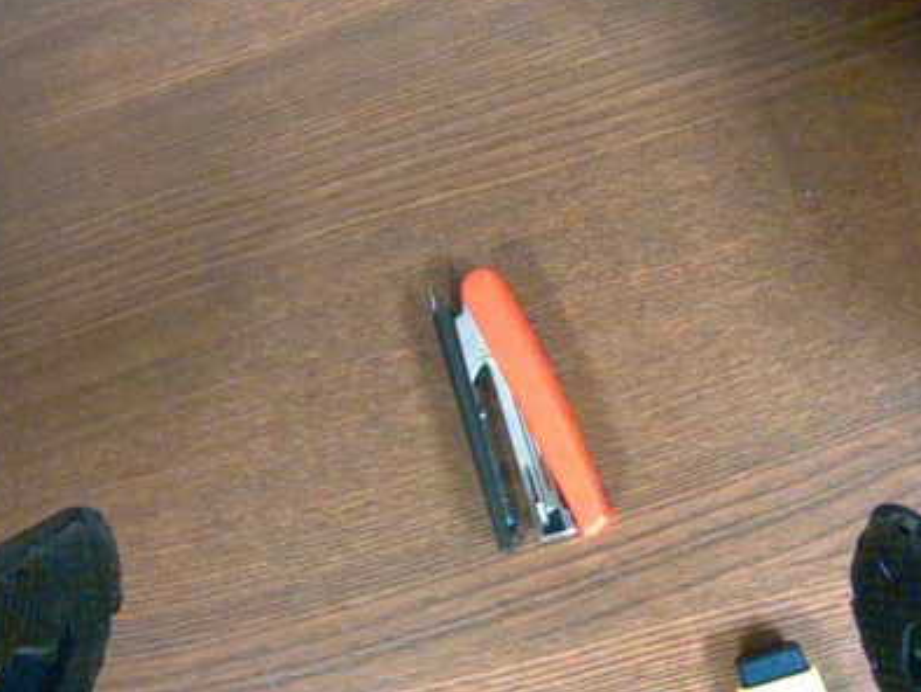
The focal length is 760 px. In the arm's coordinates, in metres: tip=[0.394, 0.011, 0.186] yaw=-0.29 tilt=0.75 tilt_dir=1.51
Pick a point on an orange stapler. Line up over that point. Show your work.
Orange stapler: at (487, 342)
Going straight down, the gripper lands at: (594, 510)
Error right in the image ≈ -0.037 m
Error up in the image ≈ 0.059 m
Image right, in the arm's axes = (cos(yaw), sin(yaw)) = (cos(-0.29), sin(-0.29)) = (0.958, -0.286)
Image up, in the arm's axes = (-sin(yaw), cos(yaw)) = (0.286, 0.958)
Move = error right · image right + error up · image up = -0.037 · (0.958, -0.286) + 0.059 · (0.286, 0.958) = (-0.019, 0.067) m
Target = tip + move = (0.394, 0.011) + (-0.019, 0.067) = (0.375, 0.078) m
Length of the move = √((-0.019)² + 0.067²) = 0.070 m
Lined up before moving (within 0.02 m)? 0.070 ≥ 0.02, so no
